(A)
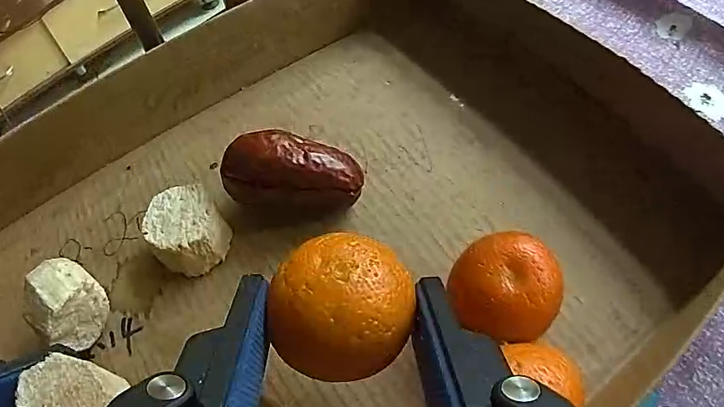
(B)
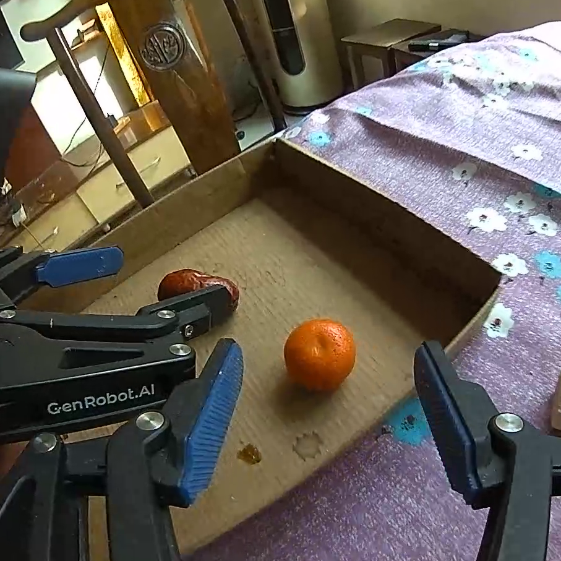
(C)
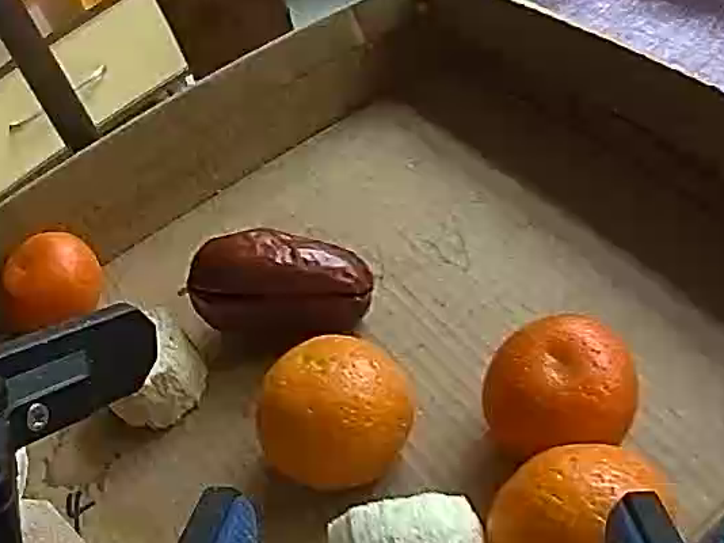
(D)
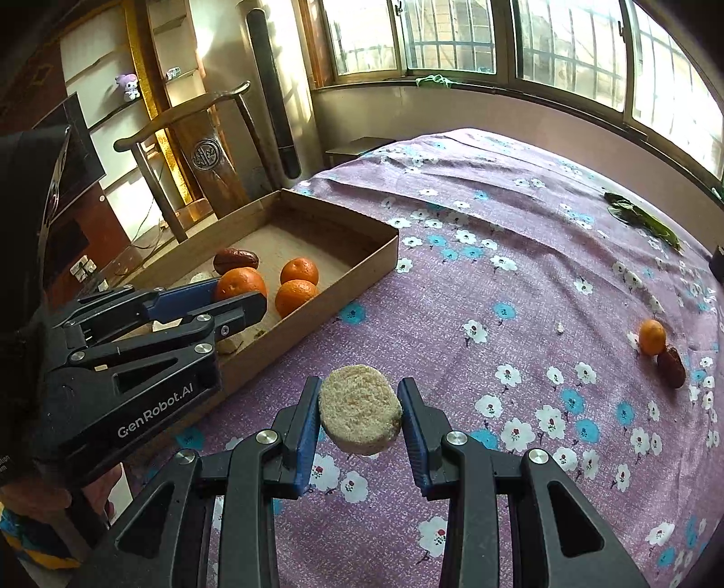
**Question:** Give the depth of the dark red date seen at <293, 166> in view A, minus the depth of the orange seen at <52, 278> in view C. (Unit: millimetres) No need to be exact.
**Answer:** -65 millimetres.

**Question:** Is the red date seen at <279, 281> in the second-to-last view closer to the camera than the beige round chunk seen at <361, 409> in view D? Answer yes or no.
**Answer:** No.

